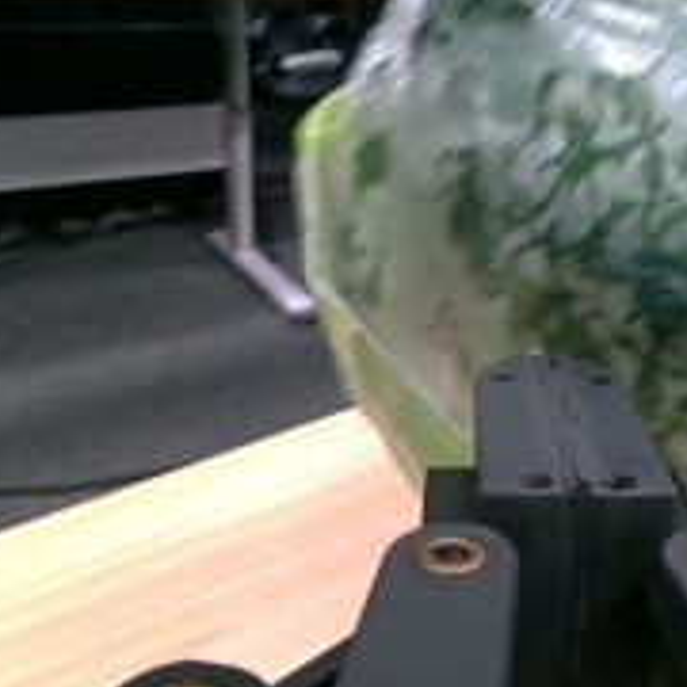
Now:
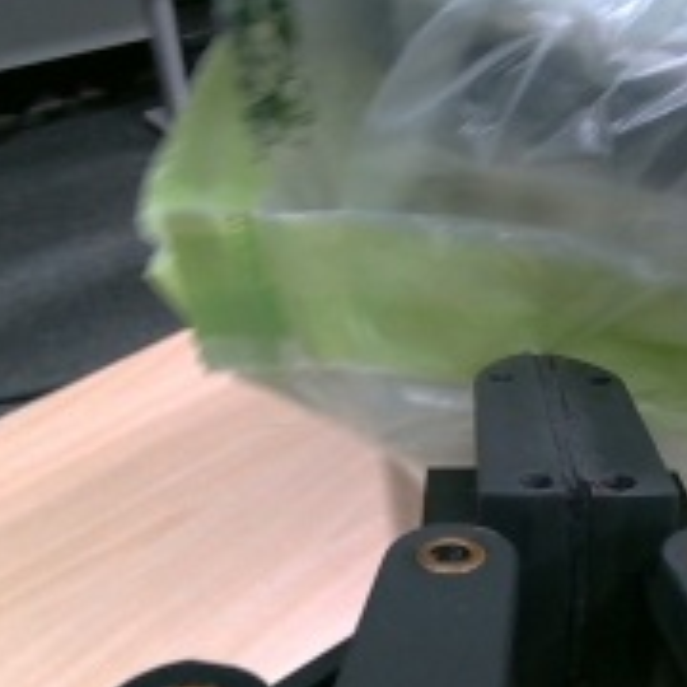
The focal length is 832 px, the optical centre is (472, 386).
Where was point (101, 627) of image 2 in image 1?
out of view
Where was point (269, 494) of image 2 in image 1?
[305, 620]
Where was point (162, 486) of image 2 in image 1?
[202, 600]
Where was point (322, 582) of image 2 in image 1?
out of view
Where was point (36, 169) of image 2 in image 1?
[99, 273]
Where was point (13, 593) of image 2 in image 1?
out of view
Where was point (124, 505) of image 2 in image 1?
[163, 615]
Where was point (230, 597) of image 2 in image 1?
out of view
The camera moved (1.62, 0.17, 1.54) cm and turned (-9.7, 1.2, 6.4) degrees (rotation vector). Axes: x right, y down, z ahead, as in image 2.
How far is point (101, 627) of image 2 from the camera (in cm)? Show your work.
In image 1: out of view, so can't triangulate
Depth by eye ≈ 32.0 cm
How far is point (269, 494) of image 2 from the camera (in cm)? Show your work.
In image 1: (305, 620)
Lens distortion: small
With the camera's turn undone = (305, 620) rotated by (9.7, -1.2, -6.4) degrees = (311, 492)
Parallax in x = 311 - 269 = 42 px
Pixels from centre = 311 - 472 = -161 px
Depth = (focal length · move right - pixels from centre · move ahead) / parallax = (832 · 1.62 - (-161) · 1.54) / 42 = (1347.84 - (-247.94)) / 42 = 1595.78 / 42 = 38.0 cm
